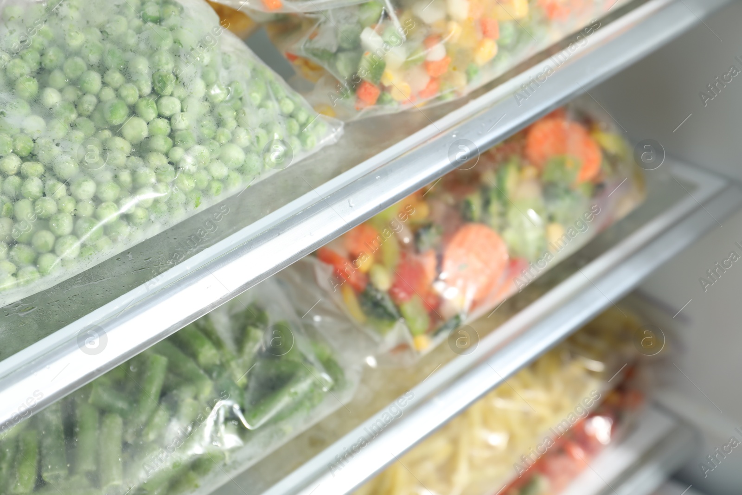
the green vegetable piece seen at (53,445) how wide around 0.009 m
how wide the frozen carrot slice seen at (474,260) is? around 0.038 m
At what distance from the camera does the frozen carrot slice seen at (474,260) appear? around 0.378 m
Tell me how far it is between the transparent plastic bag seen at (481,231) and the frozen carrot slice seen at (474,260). around 0.016 m
